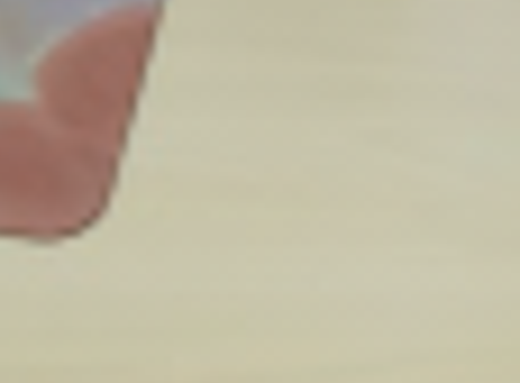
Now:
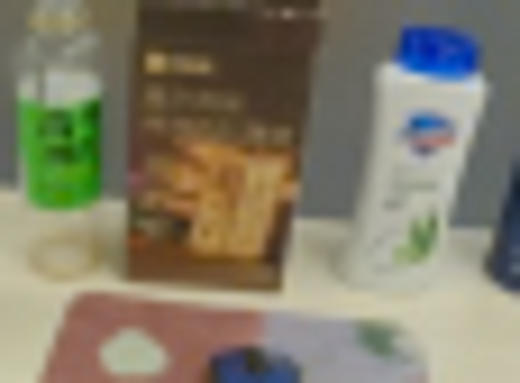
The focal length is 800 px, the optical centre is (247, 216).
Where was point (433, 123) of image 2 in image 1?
out of view
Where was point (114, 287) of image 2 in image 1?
out of view
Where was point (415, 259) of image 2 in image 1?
out of view
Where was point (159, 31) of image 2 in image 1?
out of view
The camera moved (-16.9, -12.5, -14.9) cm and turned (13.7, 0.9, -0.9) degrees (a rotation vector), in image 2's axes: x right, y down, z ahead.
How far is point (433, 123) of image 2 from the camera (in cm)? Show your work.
Match in image 1: out of view, so can't triangulate
Estimated depth ~ 53.4 cm
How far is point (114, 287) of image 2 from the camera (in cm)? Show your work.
Match in image 1: out of view, so can't triangulate
Estimated depth ~ 58.7 cm
